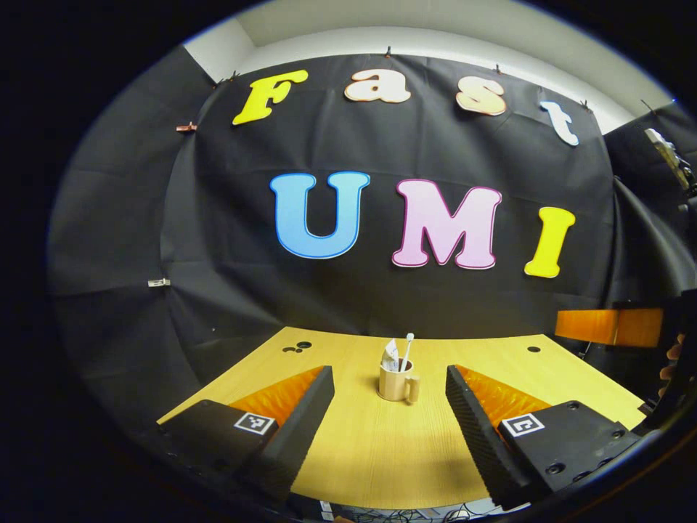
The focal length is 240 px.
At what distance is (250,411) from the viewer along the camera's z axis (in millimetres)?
87

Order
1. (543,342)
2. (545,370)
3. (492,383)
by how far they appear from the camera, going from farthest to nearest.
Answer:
(543,342) → (545,370) → (492,383)

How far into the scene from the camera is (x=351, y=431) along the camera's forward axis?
13.68 inches

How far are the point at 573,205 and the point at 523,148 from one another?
1.056 feet

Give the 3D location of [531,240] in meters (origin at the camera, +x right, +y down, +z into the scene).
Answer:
(0.623, -0.089, 0.620)

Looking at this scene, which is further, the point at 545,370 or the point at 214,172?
the point at 214,172

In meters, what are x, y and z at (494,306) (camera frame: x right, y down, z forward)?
(0.511, 0.181, 0.690)

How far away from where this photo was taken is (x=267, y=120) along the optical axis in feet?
2.282

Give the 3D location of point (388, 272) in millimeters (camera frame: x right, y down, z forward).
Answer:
(127, 41, 740)

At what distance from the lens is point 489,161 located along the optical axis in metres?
0.610

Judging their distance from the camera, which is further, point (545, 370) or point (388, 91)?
point (388, 91)

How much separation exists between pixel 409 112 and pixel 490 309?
848 millimetres

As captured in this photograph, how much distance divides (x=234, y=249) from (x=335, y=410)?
66.8cm

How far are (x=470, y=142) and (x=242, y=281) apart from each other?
3.172ft

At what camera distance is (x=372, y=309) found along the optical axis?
784 mm

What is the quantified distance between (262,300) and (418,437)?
70.5cm

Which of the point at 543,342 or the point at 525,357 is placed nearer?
the point at 525,357

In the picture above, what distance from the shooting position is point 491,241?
65.9cm

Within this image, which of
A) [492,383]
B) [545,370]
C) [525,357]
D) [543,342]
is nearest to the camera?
[492,383]

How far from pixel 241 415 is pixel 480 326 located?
0.849 meters

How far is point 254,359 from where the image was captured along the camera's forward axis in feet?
2.011

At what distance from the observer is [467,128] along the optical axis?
599 millimetres

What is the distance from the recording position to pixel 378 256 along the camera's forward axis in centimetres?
73.3
